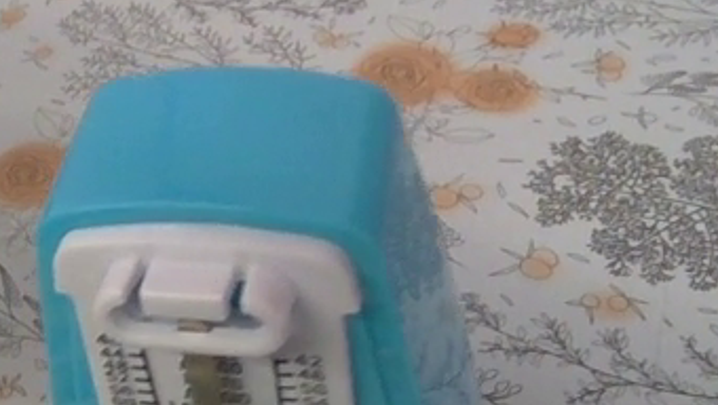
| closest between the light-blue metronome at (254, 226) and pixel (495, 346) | light-blue metronome at (254, 226) |
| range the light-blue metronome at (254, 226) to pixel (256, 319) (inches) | 0.4 |
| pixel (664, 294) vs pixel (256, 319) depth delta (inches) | 9.3 |
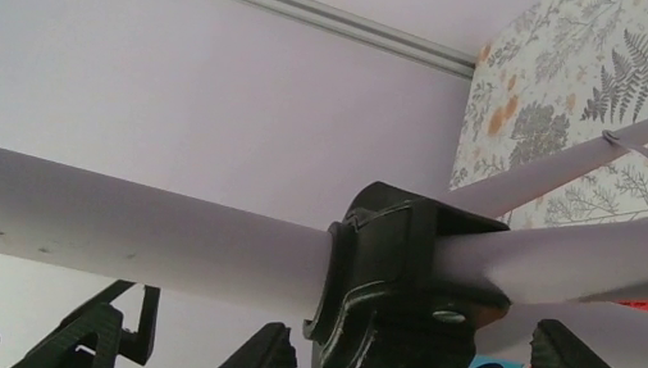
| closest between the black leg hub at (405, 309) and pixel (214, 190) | black leg hub at (405, 309) |
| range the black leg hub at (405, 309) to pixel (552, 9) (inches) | 23.9 |
